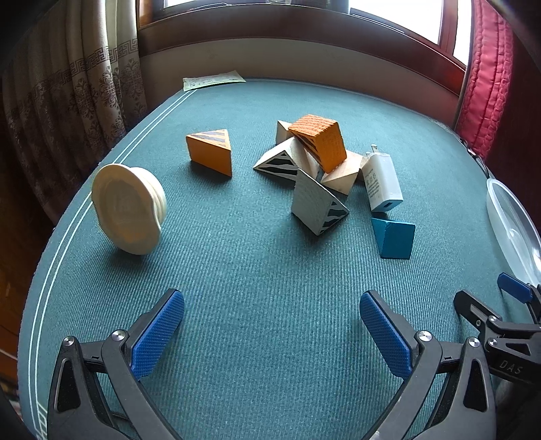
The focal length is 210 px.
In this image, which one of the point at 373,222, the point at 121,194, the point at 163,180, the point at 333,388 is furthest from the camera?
the point at 163,180

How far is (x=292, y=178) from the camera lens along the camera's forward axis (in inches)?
7.21

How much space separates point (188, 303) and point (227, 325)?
0.091ft

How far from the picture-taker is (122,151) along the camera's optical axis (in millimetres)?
214

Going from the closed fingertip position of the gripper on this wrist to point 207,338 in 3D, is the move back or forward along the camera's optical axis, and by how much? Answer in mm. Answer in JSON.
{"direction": "back", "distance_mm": 29}

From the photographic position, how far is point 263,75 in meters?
0.467

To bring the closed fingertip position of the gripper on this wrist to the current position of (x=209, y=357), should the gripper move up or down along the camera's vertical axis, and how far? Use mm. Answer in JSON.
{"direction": "down", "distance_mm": 36}

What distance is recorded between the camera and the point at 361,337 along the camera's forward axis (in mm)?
104

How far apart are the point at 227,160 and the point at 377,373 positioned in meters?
0.194

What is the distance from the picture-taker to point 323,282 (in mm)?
127

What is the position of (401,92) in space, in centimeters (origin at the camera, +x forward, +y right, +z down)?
(44.0, 39.9, -41.7)

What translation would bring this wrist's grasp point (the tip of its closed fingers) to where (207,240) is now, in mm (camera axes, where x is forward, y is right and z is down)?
(11, -44, -27)

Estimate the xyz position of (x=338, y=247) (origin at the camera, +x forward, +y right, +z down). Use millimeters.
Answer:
(143, 48, 13)

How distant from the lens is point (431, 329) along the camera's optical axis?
0.103m

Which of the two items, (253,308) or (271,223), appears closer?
(253,308)

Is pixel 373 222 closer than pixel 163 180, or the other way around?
pixel 373 222

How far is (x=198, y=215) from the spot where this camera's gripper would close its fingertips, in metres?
0.076

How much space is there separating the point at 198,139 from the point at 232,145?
2.20 inches

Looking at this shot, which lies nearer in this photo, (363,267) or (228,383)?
(228,383)

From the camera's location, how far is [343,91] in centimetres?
41.5

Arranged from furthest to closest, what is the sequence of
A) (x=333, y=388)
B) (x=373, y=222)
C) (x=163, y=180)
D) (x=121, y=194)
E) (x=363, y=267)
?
(x=163, y=180) > (x=373, y=222) > (x=363, y=267) > (x=121, y=194) > (x=333, y=388)

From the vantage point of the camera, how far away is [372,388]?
0.084 m

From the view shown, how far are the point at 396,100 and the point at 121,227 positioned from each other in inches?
28.26

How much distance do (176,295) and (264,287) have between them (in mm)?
53

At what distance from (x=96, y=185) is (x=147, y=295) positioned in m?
0.082

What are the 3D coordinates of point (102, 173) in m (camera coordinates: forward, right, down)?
(0.099, -0.109, -0.036)

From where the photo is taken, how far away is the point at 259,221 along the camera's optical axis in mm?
154
